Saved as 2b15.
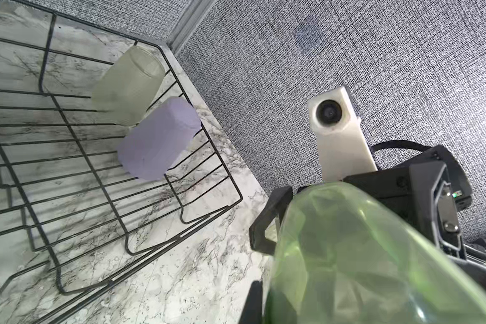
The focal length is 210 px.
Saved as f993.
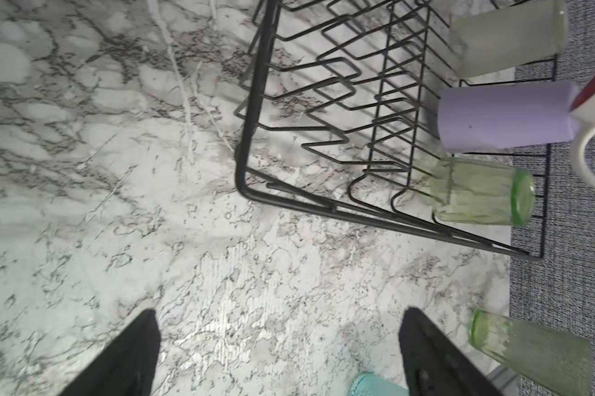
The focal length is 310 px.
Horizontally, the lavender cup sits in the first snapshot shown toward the left.
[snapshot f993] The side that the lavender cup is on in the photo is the right.
